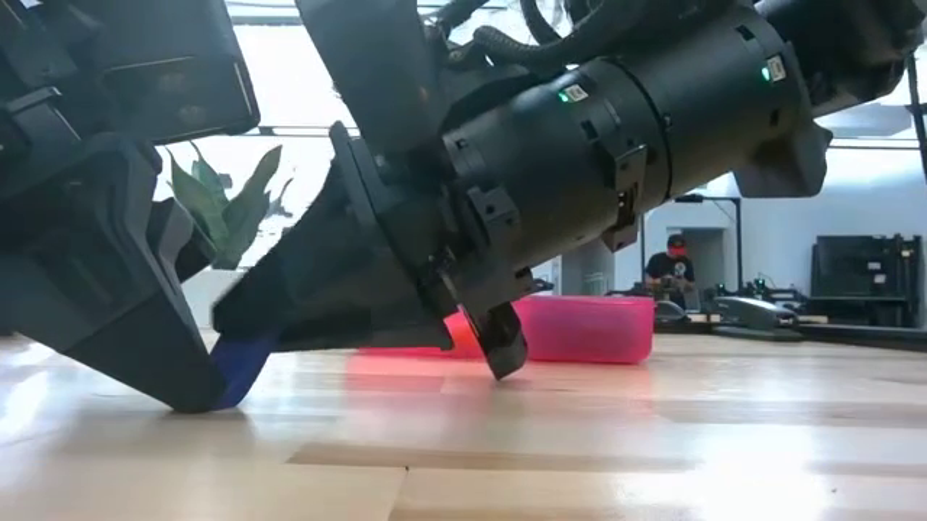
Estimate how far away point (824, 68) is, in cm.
17.0
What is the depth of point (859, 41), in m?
0.167
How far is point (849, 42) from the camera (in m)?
0.169
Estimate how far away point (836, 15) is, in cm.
17.0
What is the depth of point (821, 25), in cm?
16.7
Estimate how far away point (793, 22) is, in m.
0.172
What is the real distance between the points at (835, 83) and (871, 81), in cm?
2.2
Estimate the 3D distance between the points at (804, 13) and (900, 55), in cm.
4.9
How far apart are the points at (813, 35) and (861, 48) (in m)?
0.018
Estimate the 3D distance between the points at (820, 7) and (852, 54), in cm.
2.2
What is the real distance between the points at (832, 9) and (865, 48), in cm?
1.9
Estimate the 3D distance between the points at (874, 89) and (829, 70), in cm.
2.7
